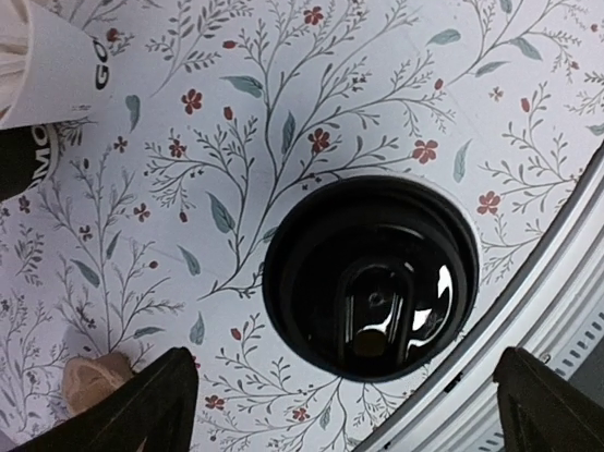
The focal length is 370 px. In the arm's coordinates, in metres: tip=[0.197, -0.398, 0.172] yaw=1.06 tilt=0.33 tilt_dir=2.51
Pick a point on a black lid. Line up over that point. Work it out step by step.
Black lid: pixel (369, 282)
Where the gripper would land: (343, 318)
Error right in the picture ≈ 0.009 m
Error up in the picture ≈ 0.013 m
Picture right, in the arm's axes = (cos(yaw), sin(yaw)) = (cos(1.06), sin(1.06)) = (0.489, 0.872)
Picture up, in the arm's axes = (-sin(yaw), cos(yaw)) = (-0.872, 0.489)
Move = error right × picture right + error up × picture up = 0.009 × (0.489, 0.872) + 0.013 × (-0.872, 0.489) = (-0.007, 0.014) m
New position = tip + move = (0.197, -0.398) + (-0.007, 0.014) = (0.190, -0.384) m
Distance to move = √((-0.007)² + 0.014²) = 0.016 m
Already lined up (within 0.02 m)? 0.016 < 0.02, so yes
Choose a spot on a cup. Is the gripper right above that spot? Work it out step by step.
Cup: pixel (63, 84)
Where the gripper would land: (343, 318)
Error right in the picture ≈ -0.166 m
Error up in the picture ≈ 0.103 m
Picture right, in the arm's axes = (cos(yaw), sin(yaw)) = (cos(1.06), sin(1.06)) = (0.489, 0.872)
Picture up, in the arm's axes = (-sin(yaw), cos(yaw)) = (-0.872, 0.489)
Move = error right × picture right + error up × picture up = -0.166 × (0.489, 0.872) + 0.103 × (-0.872, 0.489) = (-0.171, -0.094) m
New position = tip + move = (0.197, -0.398) + (-0.171, -0.094) = (0.026, -0.492) m
Distance to move = √((-0.171)² + (-0.094)²) = 0.195 m
Lined up (within 0.02 m)? 0.195 ≥ 0.02, so no
